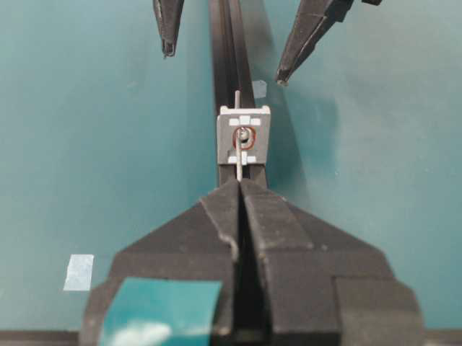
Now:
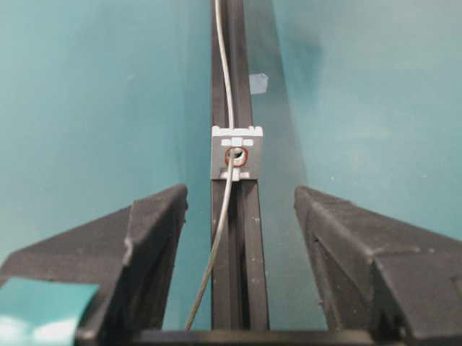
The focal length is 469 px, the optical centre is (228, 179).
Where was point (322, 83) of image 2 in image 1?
[320, 87]
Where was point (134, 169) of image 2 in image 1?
[137, 168]
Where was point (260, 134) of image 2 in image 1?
[268, 112]
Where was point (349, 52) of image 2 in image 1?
[345, 59]
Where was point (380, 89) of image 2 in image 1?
[377, 91]
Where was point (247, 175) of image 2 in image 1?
[255, 159]
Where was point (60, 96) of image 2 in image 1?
[61, 102]
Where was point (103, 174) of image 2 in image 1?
[106, 174]
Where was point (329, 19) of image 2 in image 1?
hidden
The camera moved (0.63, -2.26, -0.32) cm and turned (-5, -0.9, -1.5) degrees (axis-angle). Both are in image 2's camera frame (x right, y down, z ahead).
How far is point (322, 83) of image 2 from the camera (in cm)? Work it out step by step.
Same point in image 1: (320, 87)
Lens distortion: small
Corrected for the turn = (320, 87) rotated by (5, 0.9, 1.5) degrees = (333, 46)
Shift in y = 46 - 83 = -37 px
Pixels from centre = 46 - 179 = -133 px
Depth = (focal length × move down - pixels from centre × move ahead) / shift = (469 × (-2.26) - (-133) × (-0.32)) / (-37) = (-1059.94 - 42.56) / (-37) = -1102.5 / (-37) = 29.8 cm
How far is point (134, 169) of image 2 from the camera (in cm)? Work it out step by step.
Same point in image 1: (137, 168)
Lens distortion: small
Corrected for the turn = (137, 168) rotated by (5, 0.9, 1.5) degrees = (145, 125)
Shift in y = 125 - 169 = -44 px
Pixels from centre = 125 - 179 = -54 px
Depth = (focal length × move down - pixels from centre × move ahead) / shift = (469 × (-2.26) - (-54) × (-0.32)) / (-44) = (-1059.94 - 17.28) / (-44) = -1077.22 / (-44) = 24.5 cm
